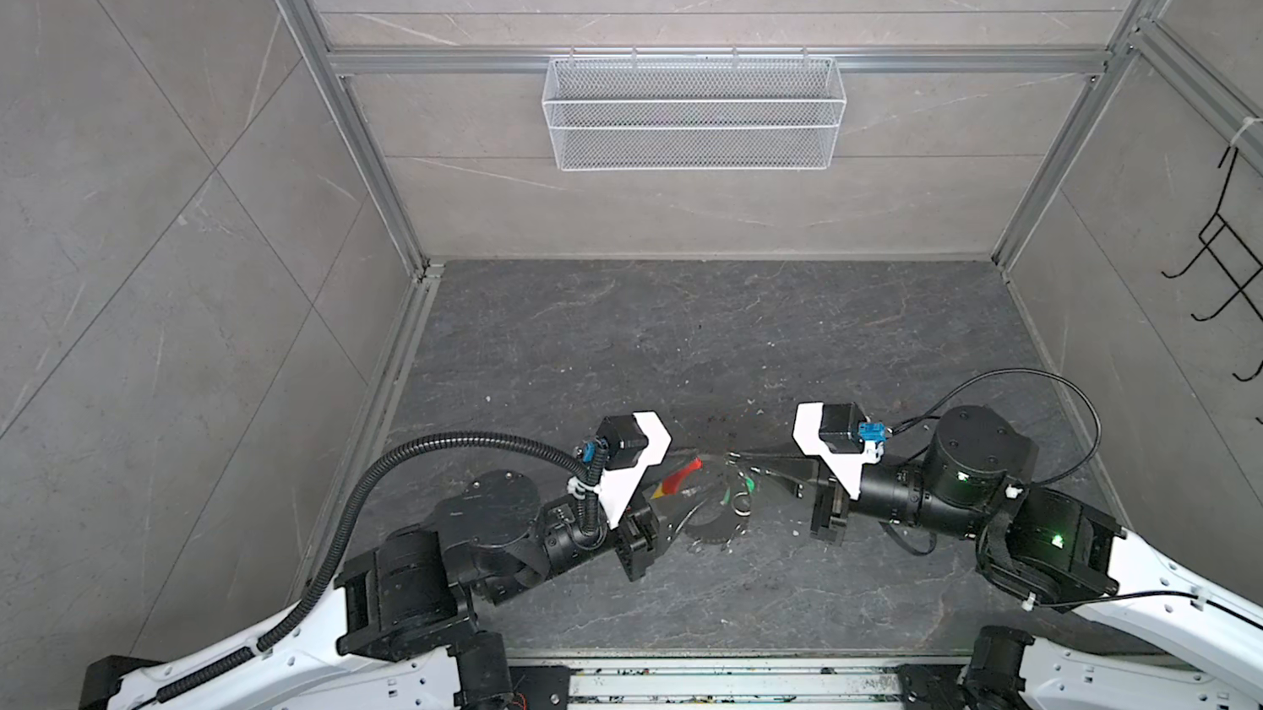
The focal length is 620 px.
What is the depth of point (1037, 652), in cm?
64.0
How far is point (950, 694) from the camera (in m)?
0.749
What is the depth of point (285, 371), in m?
0.859
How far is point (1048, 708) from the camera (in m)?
0.614
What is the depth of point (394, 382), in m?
1.076
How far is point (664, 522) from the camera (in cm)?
48.7
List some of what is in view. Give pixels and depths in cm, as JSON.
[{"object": "aluminium base rail", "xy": [608, 696], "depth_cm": 76.5}]
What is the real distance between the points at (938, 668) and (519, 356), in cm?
77.8
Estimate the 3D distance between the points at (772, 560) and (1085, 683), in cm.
37.7
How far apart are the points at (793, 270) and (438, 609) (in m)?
0.922
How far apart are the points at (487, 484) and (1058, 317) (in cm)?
106.3
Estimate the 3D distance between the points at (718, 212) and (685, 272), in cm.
13.5
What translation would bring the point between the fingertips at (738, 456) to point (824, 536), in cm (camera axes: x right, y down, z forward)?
7.0, 6.0, -3.6
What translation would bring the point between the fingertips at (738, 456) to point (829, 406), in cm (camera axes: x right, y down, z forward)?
6.0, -6.0, -9.6
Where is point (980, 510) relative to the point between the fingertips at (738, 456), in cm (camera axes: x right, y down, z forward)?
18.4, 2.5, -7.6
